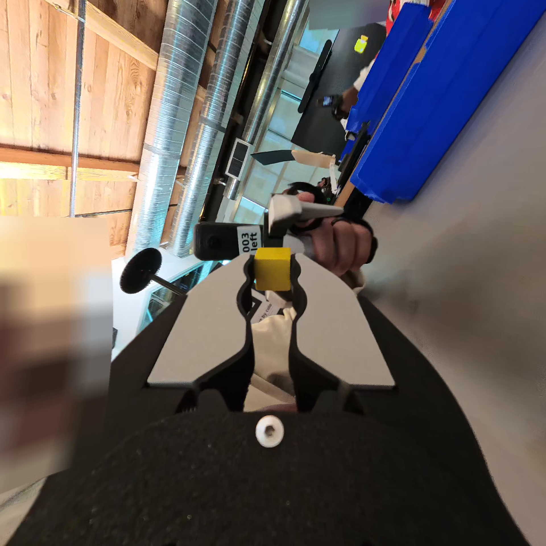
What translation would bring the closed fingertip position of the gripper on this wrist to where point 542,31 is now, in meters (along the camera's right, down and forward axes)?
(0.311, -0.269, 0.120)

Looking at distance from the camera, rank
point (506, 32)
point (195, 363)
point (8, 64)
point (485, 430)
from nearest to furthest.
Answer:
point (195, 363), point (485, 430), point (506, 32), point (8, 64)

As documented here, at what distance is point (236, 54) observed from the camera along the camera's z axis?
282.9cm

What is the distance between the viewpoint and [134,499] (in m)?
0.040

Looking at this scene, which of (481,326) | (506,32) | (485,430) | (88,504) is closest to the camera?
(88,504)

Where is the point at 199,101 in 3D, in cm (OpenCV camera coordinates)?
(-111.9, -259.5, 347.5)

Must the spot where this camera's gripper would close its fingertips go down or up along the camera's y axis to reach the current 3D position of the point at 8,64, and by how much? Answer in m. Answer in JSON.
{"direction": "up", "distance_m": 1.553}

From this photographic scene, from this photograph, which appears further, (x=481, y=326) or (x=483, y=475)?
(x=481, y=326)

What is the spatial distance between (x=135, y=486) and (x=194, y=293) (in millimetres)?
61

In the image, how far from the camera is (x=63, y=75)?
2039 mm

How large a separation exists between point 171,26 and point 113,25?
53.8 centimetres

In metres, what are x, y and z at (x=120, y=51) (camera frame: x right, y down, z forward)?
(-1.562, -2.266, 2.345)

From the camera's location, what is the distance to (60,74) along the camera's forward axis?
6.620ft

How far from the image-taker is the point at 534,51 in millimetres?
258

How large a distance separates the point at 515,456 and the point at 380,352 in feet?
0.309

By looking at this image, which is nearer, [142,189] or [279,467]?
[279,467]

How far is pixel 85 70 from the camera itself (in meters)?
2.150

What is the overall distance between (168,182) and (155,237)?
2.681 ft

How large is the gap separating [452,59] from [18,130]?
304.3 cm

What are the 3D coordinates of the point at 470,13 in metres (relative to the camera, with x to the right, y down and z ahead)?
(0.249, -0.327, 0.289)

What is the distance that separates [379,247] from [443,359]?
0.292 metres

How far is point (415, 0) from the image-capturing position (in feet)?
2.468

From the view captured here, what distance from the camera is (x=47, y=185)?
2.330 m

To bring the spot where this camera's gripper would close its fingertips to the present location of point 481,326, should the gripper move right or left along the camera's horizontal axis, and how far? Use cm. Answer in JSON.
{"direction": "right", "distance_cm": 13.4}

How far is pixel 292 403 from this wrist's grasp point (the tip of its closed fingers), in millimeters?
326

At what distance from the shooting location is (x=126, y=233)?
142.91 inches

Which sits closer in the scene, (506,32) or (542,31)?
(542,31)
